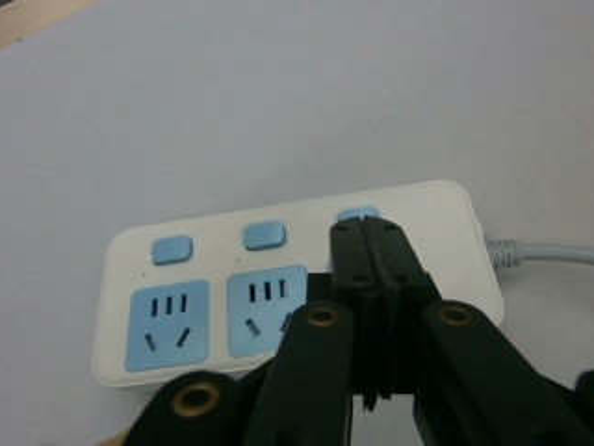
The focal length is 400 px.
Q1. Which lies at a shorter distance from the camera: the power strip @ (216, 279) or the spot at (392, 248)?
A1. the spot at (392, 248)

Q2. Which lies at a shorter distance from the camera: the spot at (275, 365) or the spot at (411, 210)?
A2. the spot at (275, 365)

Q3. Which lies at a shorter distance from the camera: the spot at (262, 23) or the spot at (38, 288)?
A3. the spot at (38, 288)

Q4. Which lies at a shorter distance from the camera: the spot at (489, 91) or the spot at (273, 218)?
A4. the spot at (273, 218)

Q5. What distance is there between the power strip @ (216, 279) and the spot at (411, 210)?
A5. 9.1 centimeters

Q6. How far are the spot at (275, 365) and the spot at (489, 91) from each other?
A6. 23.6 centimeters

